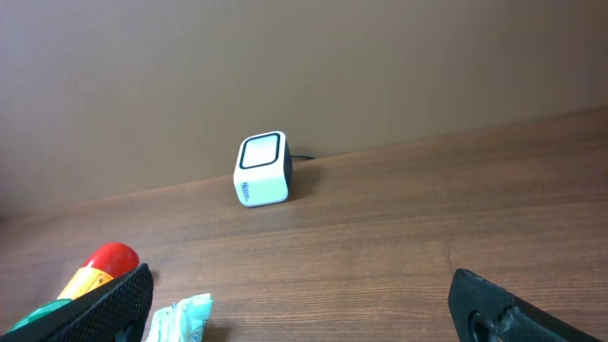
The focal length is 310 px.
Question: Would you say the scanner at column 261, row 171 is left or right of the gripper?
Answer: left

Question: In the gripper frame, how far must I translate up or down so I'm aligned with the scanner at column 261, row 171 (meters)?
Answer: down: 0.140 meters

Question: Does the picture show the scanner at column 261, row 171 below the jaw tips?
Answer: no

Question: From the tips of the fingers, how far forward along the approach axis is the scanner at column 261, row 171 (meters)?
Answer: 0.385 meters

